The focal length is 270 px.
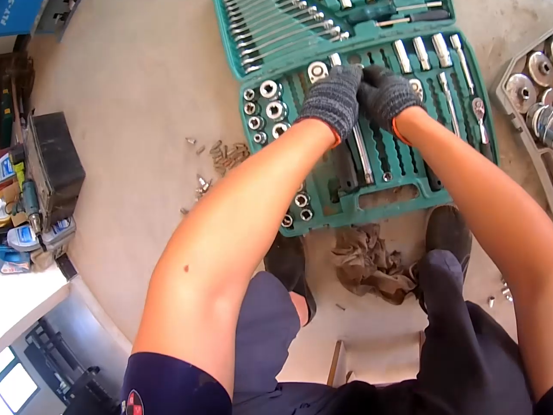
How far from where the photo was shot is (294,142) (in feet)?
0.990

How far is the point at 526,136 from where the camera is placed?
0.307 meters

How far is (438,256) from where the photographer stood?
37.8 cm

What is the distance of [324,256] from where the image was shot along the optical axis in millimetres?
600

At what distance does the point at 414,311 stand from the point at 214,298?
1.837 feet

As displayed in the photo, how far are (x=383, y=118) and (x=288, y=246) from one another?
1.139 feet

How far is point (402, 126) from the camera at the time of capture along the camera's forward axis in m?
0.299

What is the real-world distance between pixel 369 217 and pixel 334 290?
0.246m

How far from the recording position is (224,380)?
16.5 cm

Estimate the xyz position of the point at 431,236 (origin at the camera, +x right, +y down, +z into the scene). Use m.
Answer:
(0.296, 0.057, 0.445)

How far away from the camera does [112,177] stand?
81.3cm

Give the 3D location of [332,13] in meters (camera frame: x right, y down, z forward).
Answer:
(0.089, -0.380, 0.407)

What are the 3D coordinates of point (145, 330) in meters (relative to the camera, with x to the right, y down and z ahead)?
(-0.102, 0.088, 0.165)

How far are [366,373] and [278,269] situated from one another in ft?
1.567

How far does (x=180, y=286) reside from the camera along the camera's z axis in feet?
0.601

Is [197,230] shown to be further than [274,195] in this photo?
No

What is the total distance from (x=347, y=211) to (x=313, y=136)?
0.216m

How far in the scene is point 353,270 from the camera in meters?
0.552

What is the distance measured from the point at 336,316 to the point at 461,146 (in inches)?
21.49
